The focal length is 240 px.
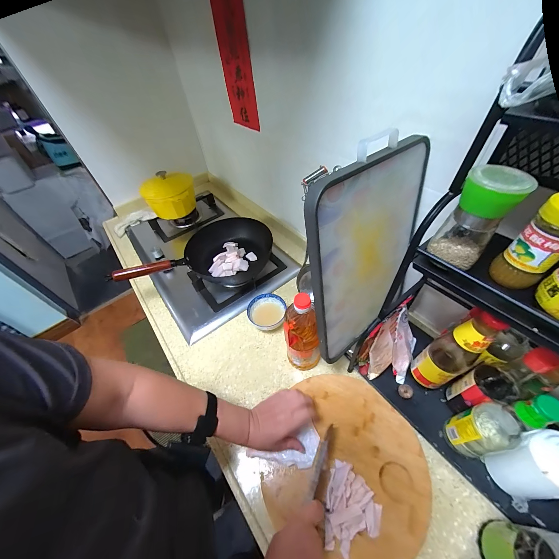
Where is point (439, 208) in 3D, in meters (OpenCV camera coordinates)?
(0.208, -0.093, 0.310)

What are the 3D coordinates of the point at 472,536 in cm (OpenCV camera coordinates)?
(33.2, 44.0, 40.9)

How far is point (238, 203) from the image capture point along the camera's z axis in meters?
1.086

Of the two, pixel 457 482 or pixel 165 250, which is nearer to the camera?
pixel 457 482

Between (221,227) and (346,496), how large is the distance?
75.3 centimetres

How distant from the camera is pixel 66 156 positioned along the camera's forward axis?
1700mm

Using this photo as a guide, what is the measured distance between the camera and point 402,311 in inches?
19.73

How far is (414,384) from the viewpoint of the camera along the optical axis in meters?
0.548

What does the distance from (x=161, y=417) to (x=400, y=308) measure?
476 mm

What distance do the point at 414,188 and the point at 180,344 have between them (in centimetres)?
68.7

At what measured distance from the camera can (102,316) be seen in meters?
1.777

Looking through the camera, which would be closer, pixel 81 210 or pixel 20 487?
pixel 20 487

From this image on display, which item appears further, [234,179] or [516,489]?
[234,179]

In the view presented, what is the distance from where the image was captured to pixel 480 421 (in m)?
0.378

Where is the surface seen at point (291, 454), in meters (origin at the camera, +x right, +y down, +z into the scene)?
(0.024, 0.359, 0.488)

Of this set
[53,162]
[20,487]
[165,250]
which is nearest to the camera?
[20,487]

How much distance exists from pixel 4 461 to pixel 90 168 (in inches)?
46.05

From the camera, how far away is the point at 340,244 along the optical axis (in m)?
0.366

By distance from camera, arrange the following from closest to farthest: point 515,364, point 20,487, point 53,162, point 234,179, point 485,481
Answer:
1. point 20,487
2. point 515,364
3. point 485,481
4. point 234,179
5. point 53,162

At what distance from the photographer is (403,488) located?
44.0cm

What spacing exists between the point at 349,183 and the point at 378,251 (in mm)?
165

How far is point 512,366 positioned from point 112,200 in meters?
1.428

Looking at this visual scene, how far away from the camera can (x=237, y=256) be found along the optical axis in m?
0.776
